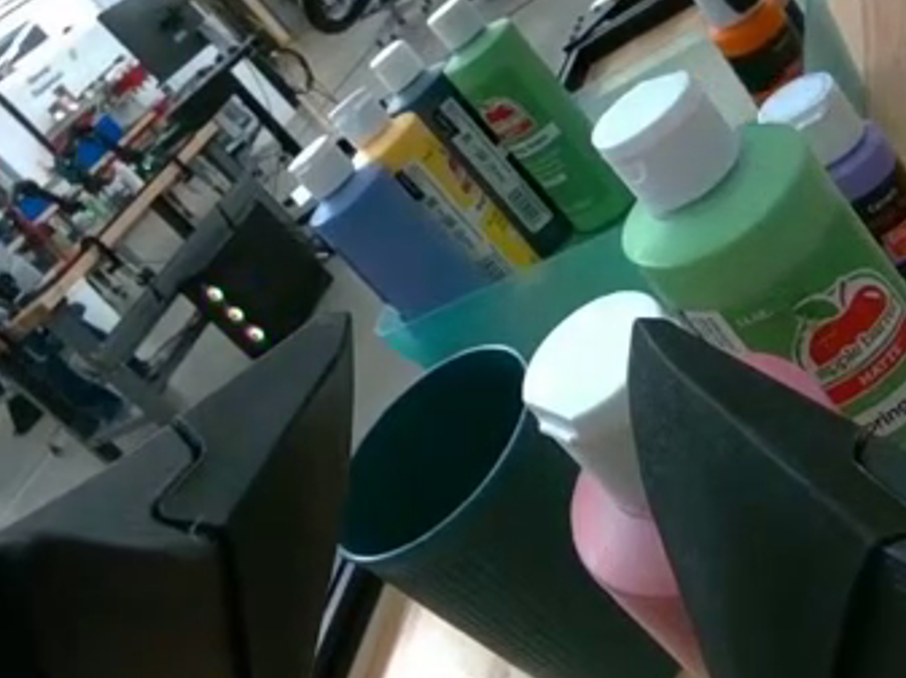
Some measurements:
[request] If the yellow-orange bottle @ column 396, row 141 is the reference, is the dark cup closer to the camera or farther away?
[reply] closer
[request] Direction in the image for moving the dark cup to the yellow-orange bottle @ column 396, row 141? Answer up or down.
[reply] up
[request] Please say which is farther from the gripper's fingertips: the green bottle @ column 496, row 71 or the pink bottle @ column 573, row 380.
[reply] green bottle
